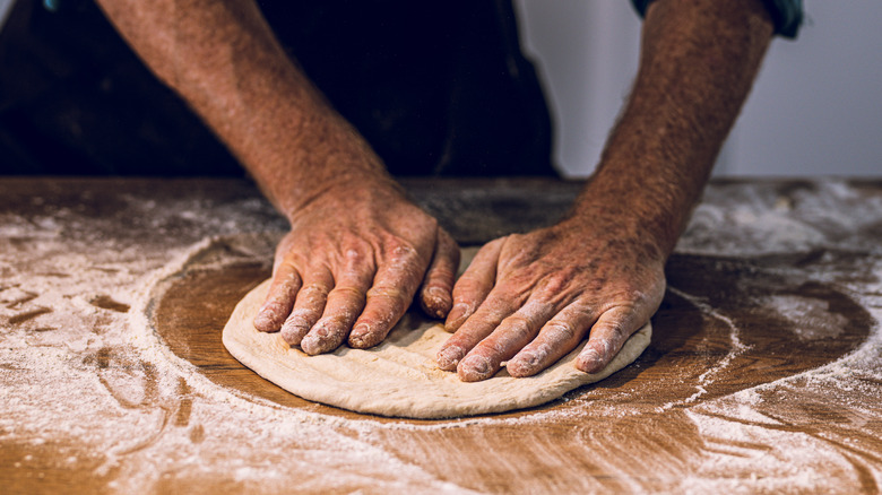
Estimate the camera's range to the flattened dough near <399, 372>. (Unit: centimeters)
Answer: 61.0
